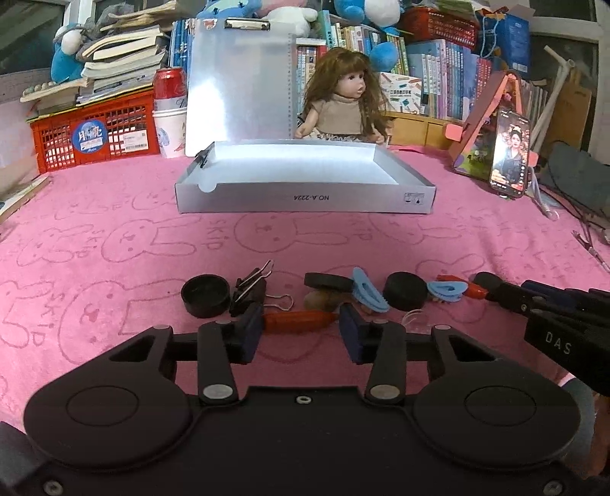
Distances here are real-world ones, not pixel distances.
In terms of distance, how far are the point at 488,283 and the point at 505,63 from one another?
803mm

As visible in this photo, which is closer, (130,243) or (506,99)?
(130,243)

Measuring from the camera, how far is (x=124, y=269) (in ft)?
0.685

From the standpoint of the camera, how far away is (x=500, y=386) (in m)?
0.051

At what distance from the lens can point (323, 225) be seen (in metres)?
0.288

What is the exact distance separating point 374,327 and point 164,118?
53.5 cm

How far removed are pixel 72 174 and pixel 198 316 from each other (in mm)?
534

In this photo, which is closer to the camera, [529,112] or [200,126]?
[200,126]

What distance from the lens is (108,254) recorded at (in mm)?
224

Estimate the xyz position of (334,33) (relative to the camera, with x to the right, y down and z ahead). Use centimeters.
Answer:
(7.7, -50.6, 56.2)

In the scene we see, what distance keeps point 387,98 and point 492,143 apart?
0.905 ft

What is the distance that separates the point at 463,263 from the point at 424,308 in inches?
3.54

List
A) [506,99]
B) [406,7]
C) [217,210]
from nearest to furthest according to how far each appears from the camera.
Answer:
[217,210]
[506,99]
[406,7]

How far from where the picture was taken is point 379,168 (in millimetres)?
475

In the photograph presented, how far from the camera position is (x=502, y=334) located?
167 mm

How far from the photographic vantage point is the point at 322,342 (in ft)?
0.546

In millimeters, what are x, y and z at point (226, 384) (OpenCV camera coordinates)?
(-19, 36, 63)

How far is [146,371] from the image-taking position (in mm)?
61

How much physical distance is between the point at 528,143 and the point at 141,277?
0.638 m

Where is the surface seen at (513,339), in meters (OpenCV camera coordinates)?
(0.158, 0.075, 0.161)

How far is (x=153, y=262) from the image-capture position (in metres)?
0.221

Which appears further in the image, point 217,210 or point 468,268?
point 217,210

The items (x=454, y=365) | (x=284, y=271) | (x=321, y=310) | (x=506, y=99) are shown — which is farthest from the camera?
(x=506, y=99)
